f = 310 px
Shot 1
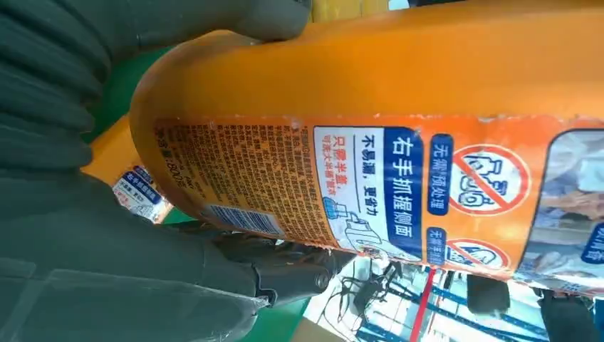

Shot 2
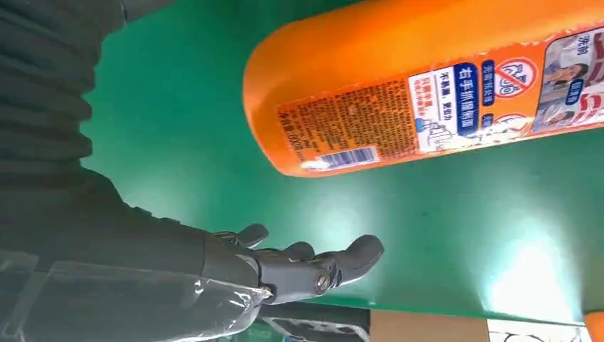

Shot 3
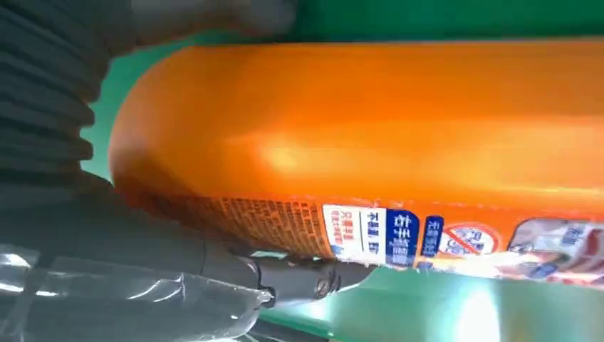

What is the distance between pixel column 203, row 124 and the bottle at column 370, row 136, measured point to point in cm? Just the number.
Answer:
5
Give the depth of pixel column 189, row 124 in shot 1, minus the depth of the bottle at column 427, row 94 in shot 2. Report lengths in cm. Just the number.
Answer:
-3
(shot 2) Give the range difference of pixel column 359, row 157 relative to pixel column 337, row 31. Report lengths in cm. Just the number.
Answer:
3
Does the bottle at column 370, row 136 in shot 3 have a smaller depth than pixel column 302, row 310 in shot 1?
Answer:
Yes
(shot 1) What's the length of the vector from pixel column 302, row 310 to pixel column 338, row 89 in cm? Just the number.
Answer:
70
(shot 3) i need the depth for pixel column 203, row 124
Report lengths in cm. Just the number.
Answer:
10
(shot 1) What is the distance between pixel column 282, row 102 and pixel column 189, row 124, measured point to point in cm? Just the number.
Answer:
3
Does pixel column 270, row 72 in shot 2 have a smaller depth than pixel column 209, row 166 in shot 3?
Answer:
No
